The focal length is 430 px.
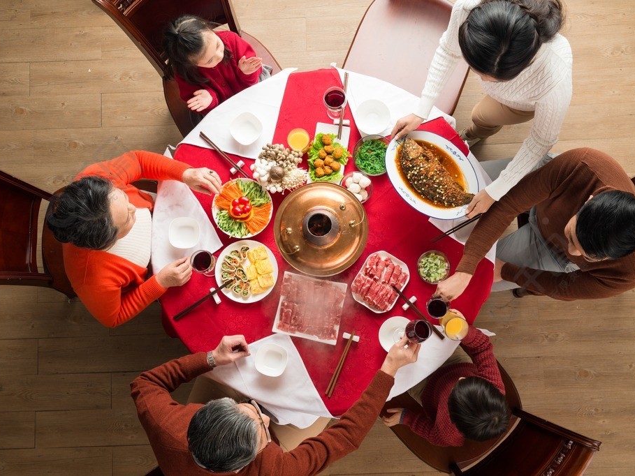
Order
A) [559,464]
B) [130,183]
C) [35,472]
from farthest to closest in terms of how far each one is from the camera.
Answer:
[35,472], [130,183], [559,464]

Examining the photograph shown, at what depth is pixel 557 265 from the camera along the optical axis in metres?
2.12

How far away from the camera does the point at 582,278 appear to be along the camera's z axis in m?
1.93

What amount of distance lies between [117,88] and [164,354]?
1.87 metres

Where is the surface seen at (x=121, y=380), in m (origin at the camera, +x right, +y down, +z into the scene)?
(-1.26, 0.92, 2.76)

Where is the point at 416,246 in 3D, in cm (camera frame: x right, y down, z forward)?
(42, 4, 184)

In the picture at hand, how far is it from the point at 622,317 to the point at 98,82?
3.87 meters

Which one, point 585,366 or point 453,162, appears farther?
point 585,366

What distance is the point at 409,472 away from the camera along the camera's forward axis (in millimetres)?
2704

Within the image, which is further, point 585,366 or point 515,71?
point 585,366

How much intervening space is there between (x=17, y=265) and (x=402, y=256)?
1.72m

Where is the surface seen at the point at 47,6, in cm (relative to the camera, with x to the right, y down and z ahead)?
(-192, -165, 303)

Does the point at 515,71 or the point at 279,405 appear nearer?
the point at 515,71

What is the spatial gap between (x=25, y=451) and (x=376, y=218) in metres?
2.71

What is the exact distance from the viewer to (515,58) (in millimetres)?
1393

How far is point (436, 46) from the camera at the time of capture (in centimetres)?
234

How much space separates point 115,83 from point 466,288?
2693 millimetres

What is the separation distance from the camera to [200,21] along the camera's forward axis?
1.92 m

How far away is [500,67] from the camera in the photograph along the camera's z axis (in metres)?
1.41

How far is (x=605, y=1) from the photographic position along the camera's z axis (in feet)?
9.83

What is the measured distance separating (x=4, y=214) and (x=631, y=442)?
3755 millimetres

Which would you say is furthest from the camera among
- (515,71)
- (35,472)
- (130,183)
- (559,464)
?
(35,472)

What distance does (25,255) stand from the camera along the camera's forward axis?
6.46 ft
